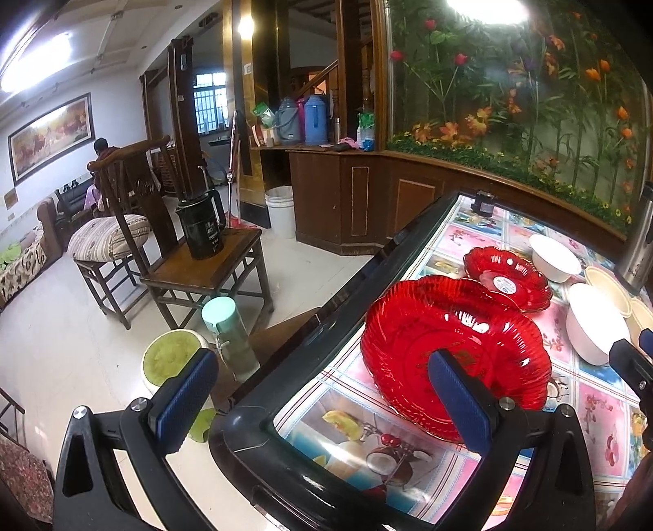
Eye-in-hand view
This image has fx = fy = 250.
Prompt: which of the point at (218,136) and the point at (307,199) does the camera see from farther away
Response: The point at (218,136)

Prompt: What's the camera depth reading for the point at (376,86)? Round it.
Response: About 1.1 m

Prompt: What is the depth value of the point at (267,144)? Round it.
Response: About 1.7 m

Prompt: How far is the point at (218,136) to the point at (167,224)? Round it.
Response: About 3.9 m

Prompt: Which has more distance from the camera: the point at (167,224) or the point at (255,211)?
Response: The point at (255,211)

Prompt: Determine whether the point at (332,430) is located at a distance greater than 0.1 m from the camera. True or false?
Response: True

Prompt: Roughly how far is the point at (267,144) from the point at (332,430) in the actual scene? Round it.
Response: About 1.9 m

